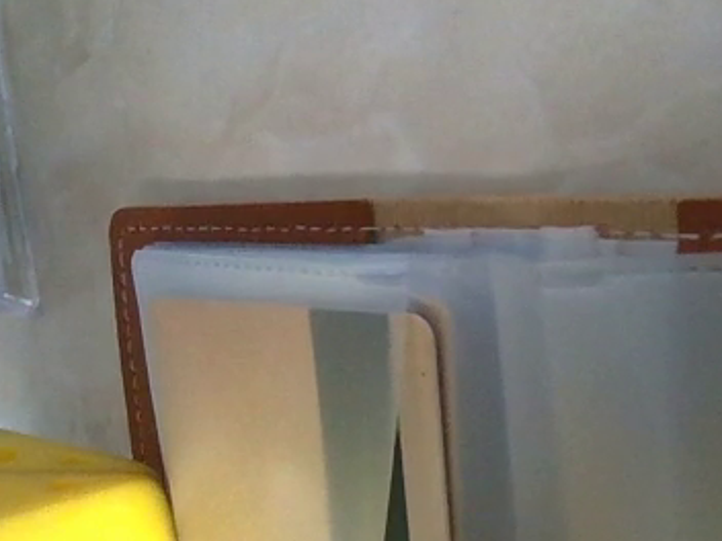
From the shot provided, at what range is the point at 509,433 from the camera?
81mm

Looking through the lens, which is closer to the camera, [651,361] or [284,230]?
[651,361]

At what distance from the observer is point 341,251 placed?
9.8cm

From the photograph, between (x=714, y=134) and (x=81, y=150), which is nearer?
(x=714, y=134)

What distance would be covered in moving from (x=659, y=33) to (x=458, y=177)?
2.8 cm

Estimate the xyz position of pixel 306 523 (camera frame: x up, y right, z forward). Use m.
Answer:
(-0.034, -0.007, 0.107)

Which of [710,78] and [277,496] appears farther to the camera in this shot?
[277,496]

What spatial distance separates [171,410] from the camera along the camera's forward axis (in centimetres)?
12.7

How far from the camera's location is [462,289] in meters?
0.083

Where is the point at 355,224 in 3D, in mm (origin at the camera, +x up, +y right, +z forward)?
(6, 0, 108)

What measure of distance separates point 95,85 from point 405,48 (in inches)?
2.94

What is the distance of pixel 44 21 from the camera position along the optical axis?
16.1 cm

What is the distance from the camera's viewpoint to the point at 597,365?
0.242ft

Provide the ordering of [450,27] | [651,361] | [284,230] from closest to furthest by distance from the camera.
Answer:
[651,361] < [450,27] < [284,230]

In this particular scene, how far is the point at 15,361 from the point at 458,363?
0.146 m

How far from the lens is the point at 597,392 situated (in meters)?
0.074

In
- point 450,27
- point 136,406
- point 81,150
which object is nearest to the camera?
point 450,27

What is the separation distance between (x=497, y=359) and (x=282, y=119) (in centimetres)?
5.2

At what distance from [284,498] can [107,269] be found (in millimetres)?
69

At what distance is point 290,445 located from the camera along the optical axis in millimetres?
107

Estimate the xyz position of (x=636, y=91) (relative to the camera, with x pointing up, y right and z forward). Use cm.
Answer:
(1.8, 2.7, 7.7)

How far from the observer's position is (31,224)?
17.9 centimetres
